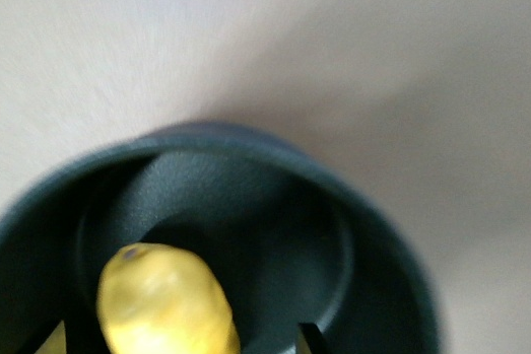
### What side-to-side motion aligns the claw with the potato at pixel (169,321) in cm? Reply in plain English.
Something like 0.7 centimetres to the left.

### How far does the hand have to reach forward to get level with the potato at pixel (169,321) in cm? Reply in plain English.
Still 0.8 centimetres.

